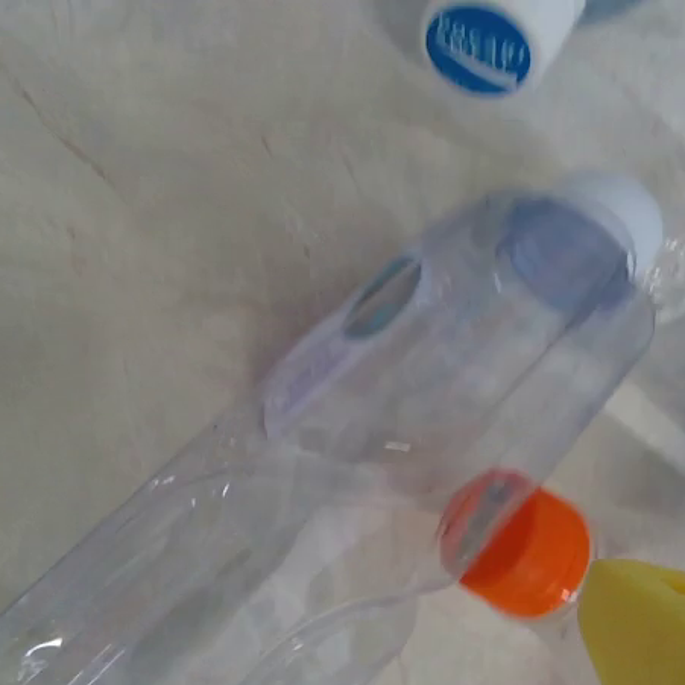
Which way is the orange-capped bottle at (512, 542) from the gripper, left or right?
right
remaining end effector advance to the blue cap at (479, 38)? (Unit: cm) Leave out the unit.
7.8
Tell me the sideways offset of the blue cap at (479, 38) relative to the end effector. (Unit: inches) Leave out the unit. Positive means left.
-1.7
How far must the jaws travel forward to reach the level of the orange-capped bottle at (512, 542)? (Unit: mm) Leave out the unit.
32
